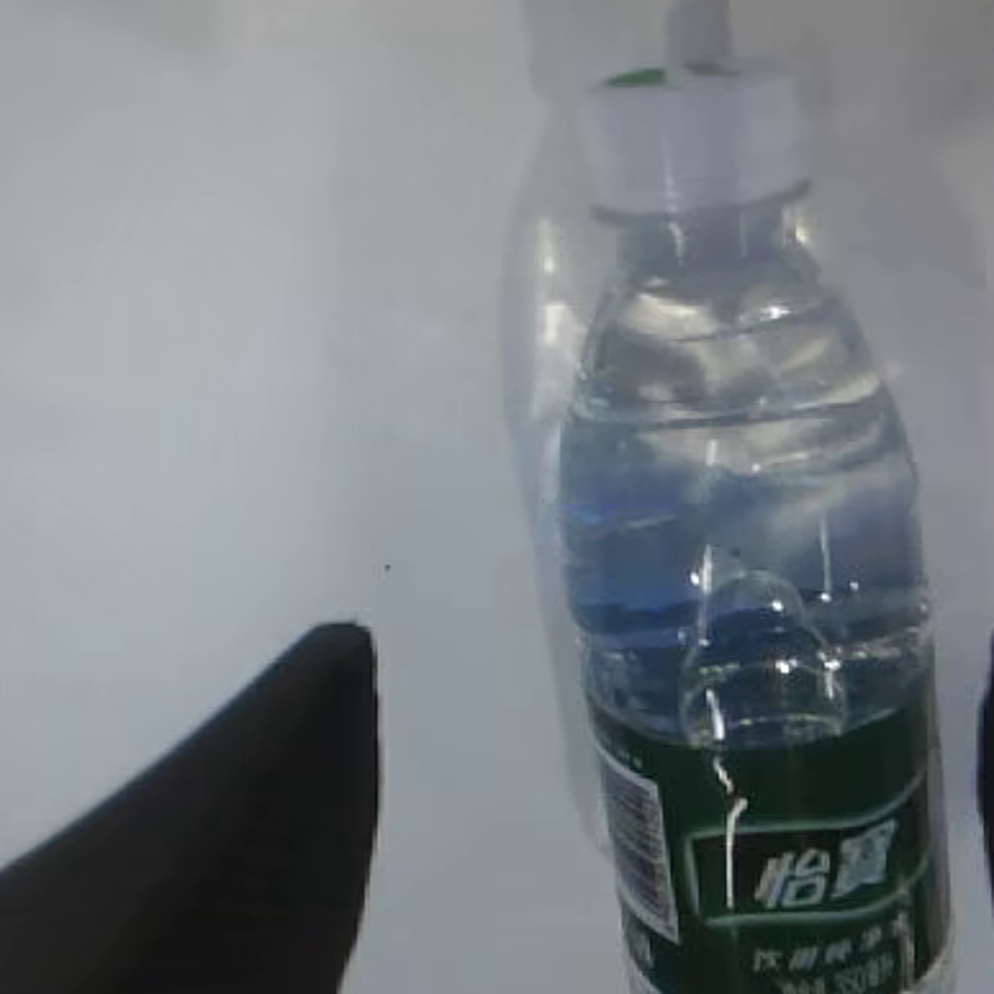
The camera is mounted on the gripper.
how far away is the bottle @ 741,525 from the camera in this shot
I need it in centimetres.
It's 19.0 cm away.
how far is the bottle @ 741,525 off the gripper centerline, left or right? I need it in centimetres.
About 0.9 cm to the right.
